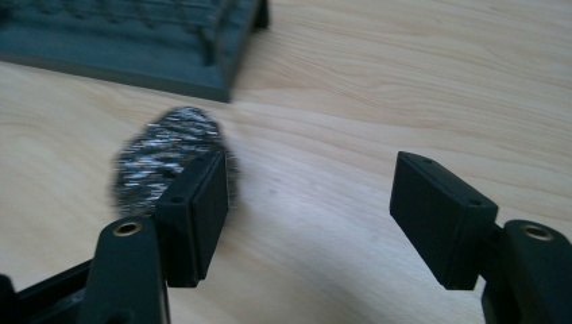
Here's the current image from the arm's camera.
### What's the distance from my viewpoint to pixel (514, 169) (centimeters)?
around 16.3 centimeters

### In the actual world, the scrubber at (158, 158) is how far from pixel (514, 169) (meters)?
around 0.187 meters

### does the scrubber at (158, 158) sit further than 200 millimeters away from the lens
no

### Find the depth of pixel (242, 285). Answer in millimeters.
around 137 millimeters

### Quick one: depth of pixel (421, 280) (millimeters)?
around 134 millimeters

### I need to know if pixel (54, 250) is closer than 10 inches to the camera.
yes

